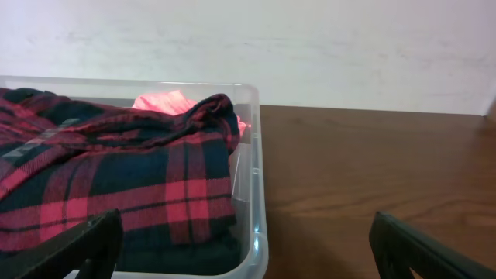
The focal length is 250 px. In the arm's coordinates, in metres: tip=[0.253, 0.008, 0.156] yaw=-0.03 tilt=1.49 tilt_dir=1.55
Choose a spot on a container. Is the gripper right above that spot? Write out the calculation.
Container: at (256, 178)
Spot straight below the gripper: below the picture
Gap right in the picture ≈ 0.006 m
Gap up in the picture ≈ 0.074 m
Picture right, in the arm's axes = (cos(yaw), sin(yaw)) = (cos(-0.03), sin(-0.03)) = (1.000, -0.030)
Picture up, in the arm's axes = (-sin(yaw), cos(yaw)) = (0.030, 1.000)
Move = gap right × picture right + gap up × picture up = 0.006 × (1.000, -0.030) + 0.074 × (0.030, 1.000) = (0.008, 0.074) m
New position = tip + move = (0.253, 0.008) + (0.008, 0.074) = (0.261, 0.082) m
Distance to move = √(0.008² + 0.074²) = 0.074 m
Lined up (within 0.02 m)? 0.074 ≥ 0.02, so no
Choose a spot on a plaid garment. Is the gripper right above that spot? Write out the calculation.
Plaid garment: at (117, 178)
Spot straight below the gripper: below the picture
Gap right in the picture ≈ -0.092 m
Gap up in the picture ≈ 0.074 m
Picture right, in the arm's axes = (cos(yaw), sin(yaw)) = (cos(-0.03), sin(-0.03)) = (1.000, -0.030)
Picture up, in the arm's axes = (-sin(yaw), cos(yaw)) = (0.030, 1.000)
Move = gap right × picture right + gap up × picture up = -0.092 × (1.000, -0.030) + 0.074 × (0.030, 1.000) = (-0.090, 0.077) m
New position = tip + move = (0.253, 0.008) + (-0.090, 0.077) = (0.163, 0.085) m
Distance to move = √((-0.090)² + 0.077²) = 0.118 m
Lined up (within 0.02 m)? 0.118 ≥ 0.02, so no
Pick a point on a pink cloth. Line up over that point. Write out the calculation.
Pink cloth: at (164, 101)
Spot straight below the gripper: below the picture
Gap right in the picture ≈ -0.105 m
Gap up in the picture ≈ 0.231 m
Picture right, in the arm's axes = (cos(yaw), sin(yaw)) = (cos(-0.03), sin(-0.03)) = (1.000, -0.030)
Picture up, in the arm's axes = (-sin(yaw), cos(yaw)) = (0.030, 1.000)
Move = gap right × picture right + gap up × picture up = -0.105 × (1.000, -0.030) + 0.231 × (0.030, 1.000) = (-0.098, 0.234) m
New position = tip + move = (0.253, 0.008) + (-0.098, 0.234) = (0.155, 0.242) m
Distance to move = √((-0.098)² + 0.234²) = 0.254 m
Lined up already (within 0.02 m)? 0.254 ≥ 0.02, so no
